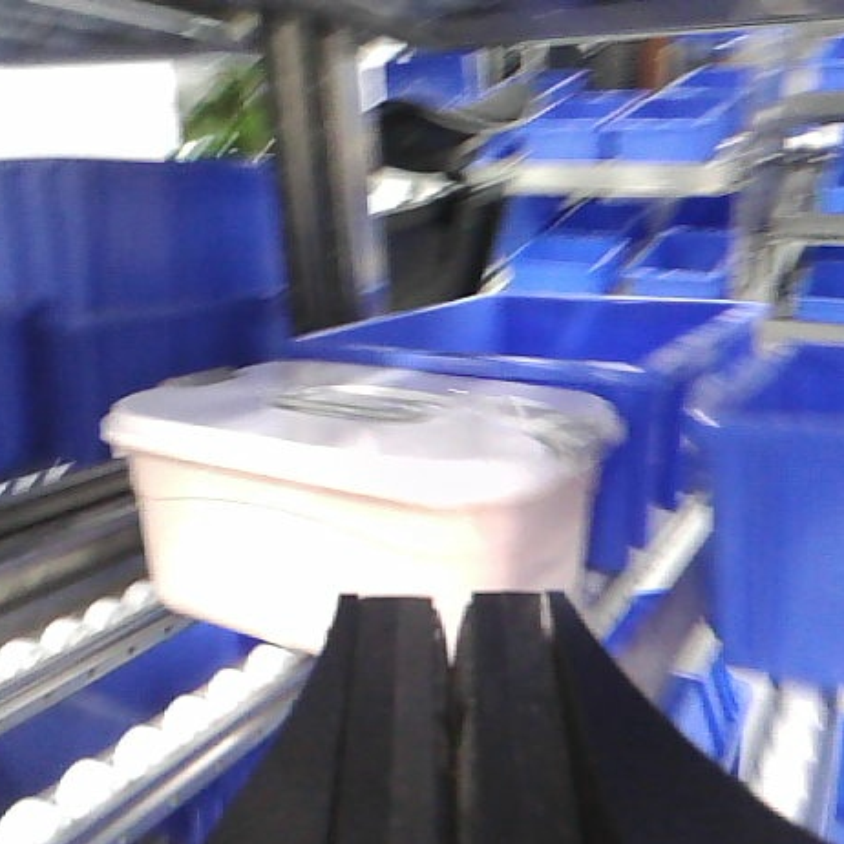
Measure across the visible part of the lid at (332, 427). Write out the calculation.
True span ≈ 32.4 cm
Edge pixels: (118, 402), (595, 459)
Span in pixels = √((595 - 118)² + (459 - 402)²) = 480 px
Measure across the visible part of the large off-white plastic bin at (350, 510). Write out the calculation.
True span ≈ 29.6 cm
Edge pixels: (135, 487), (583, 535)
Span in pixels = √((583 - 135)² + (535 - 487)²) = 451 px
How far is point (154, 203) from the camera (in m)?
0.98
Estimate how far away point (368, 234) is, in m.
1.03
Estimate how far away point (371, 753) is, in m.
0.09
